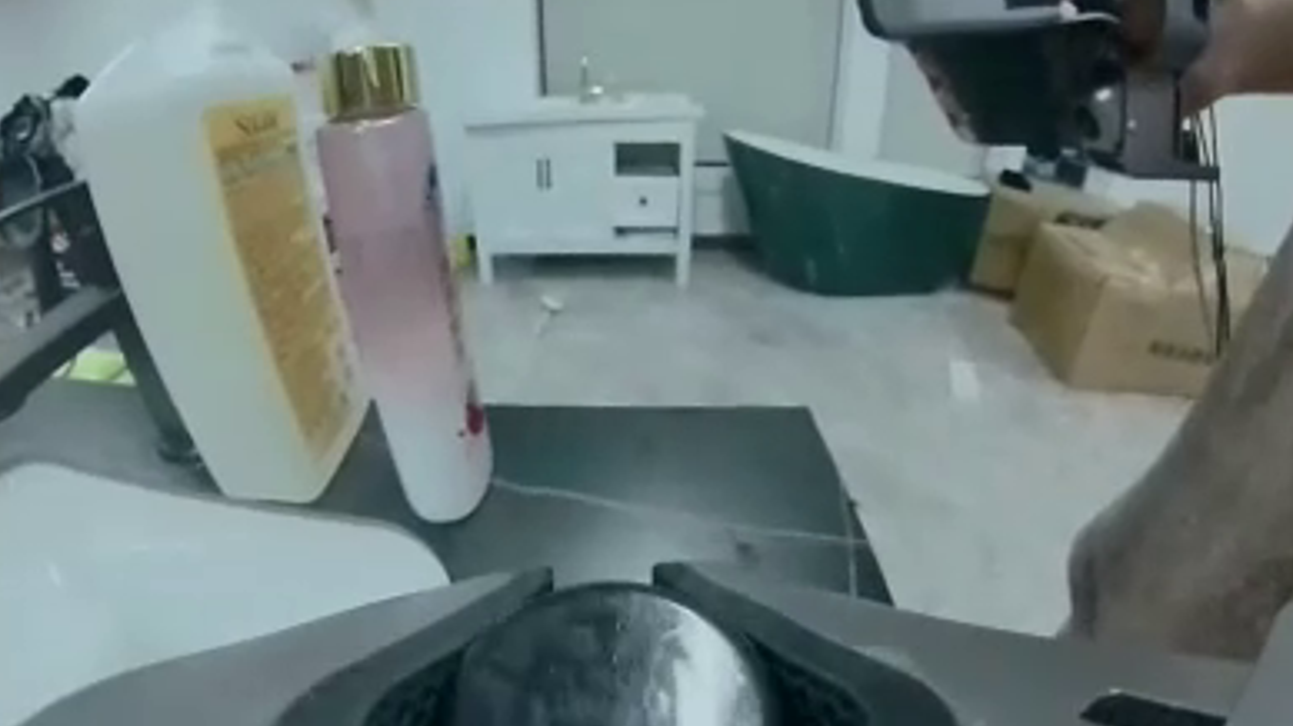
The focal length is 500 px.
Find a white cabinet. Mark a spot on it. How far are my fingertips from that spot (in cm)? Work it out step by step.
Where the fingertips would meet: at (624, 555), depth ≈ 11.0 cm
White cabinet: at (588, 181), depth ≈ 222.1 cm
Forward = object depth − fingertip depth = 222.1 − 11.0 = 211.1 cm
Right of the fingertips ≈ -1.7 cm
Down from the fingertips ≈ -70.1 cm
Distance = √(forward² + right² + down²) = √(211.1² + (-1.7)² + (-70.1)²) = 222.4 cm
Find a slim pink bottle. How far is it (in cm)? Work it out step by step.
Location: (401, 308)
Edges: (330, 233), (445, 212)
Size in pixels = √((445 − 330)² + (233 − 212)²) = 117 px
Real size ≈ 4.4 cm
Depth = focal length × real size / size in pixels = 500 × 4.4 / 117 = 18.8 cm
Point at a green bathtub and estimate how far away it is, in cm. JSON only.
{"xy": [864, 208], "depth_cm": 181.6}
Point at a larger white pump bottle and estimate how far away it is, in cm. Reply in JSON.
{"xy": [231, 258], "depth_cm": 18.3}
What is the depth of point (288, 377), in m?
0.219
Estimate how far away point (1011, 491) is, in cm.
105.3
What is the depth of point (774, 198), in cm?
204.7
